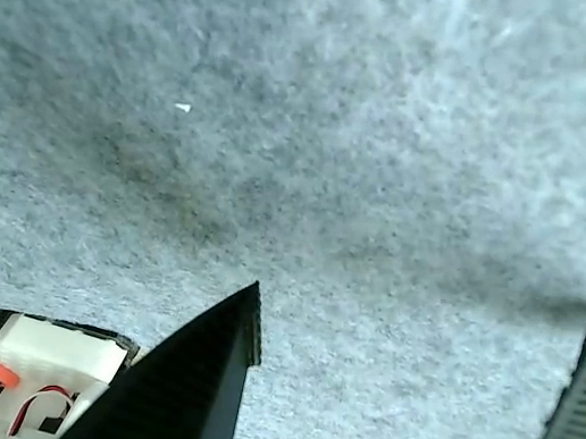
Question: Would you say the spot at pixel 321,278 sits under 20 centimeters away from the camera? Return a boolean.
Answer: true

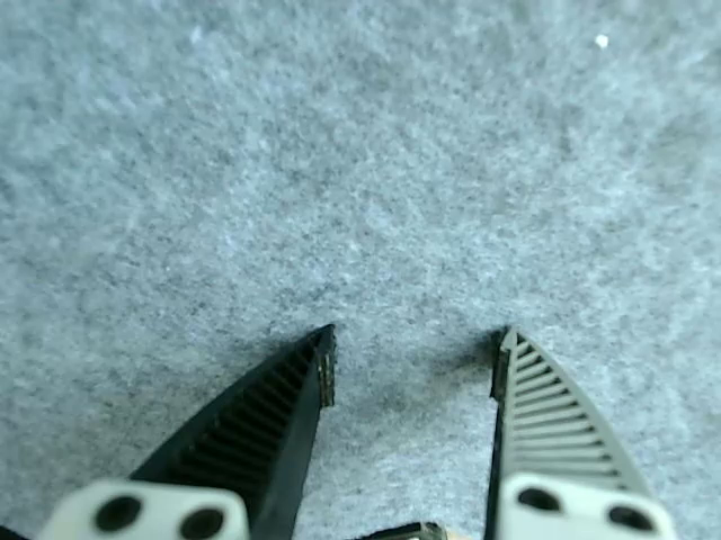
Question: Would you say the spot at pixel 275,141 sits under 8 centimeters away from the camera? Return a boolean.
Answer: false

